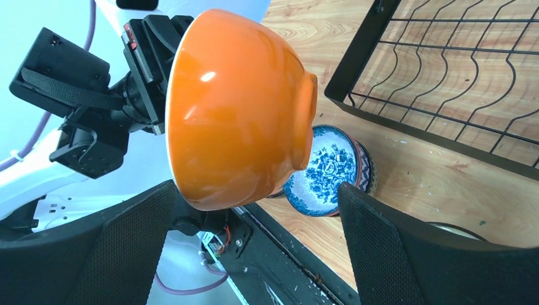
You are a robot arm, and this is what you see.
measured depth of the blue-and-white bowl at (339,161) ... 38.1 centimetres.
measured depth of the orange bowl at (240,110) ... 11.6 centimetres.
the blue-and-white bowl at (339,161) L/R ... Right.
the orange bowl at (240,110) side-to-side offset ... Left: 0.5 centimetres.
